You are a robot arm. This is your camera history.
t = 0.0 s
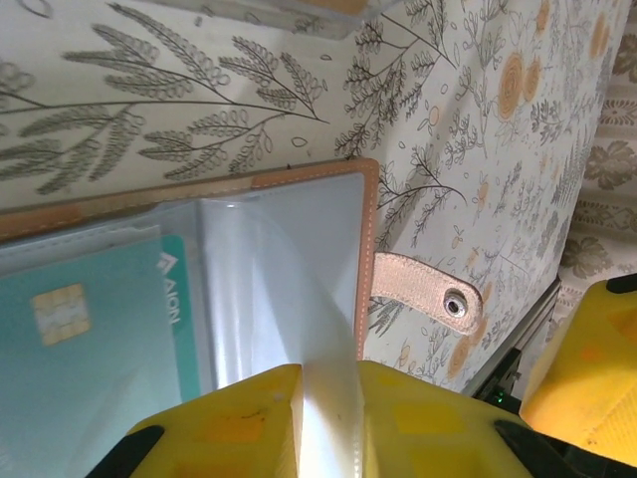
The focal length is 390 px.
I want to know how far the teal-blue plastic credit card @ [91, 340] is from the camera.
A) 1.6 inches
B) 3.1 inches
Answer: B) 3.1 inches
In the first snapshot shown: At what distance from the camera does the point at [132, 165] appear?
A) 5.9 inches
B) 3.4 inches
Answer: B) 3.4 inches
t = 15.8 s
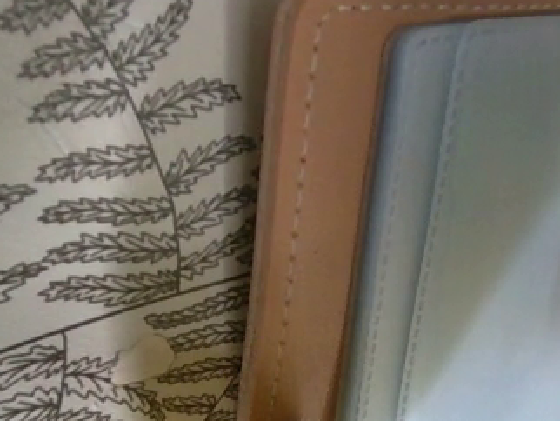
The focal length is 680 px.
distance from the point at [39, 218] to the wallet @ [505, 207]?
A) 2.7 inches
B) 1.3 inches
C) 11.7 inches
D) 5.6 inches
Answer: A) 2.7 inches
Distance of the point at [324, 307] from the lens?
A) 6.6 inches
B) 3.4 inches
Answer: B) 3.4 inches
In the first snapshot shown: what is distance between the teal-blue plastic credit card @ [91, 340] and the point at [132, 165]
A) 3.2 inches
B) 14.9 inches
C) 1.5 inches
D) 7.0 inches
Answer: C) 1.5 inches
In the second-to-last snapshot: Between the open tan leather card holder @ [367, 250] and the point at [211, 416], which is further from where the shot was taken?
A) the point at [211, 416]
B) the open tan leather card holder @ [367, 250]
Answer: B) the open tan leather card holder @ [367, 250]
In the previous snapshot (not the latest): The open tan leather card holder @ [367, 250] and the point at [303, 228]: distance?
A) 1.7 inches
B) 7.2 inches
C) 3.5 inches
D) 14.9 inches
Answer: A) 1.7 inches
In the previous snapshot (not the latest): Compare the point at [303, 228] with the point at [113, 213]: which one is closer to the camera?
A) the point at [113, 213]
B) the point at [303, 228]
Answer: A) the point at [113, 213]
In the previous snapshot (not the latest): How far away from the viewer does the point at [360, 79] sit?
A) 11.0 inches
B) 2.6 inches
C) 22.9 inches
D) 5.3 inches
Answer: D) 5.3 inches
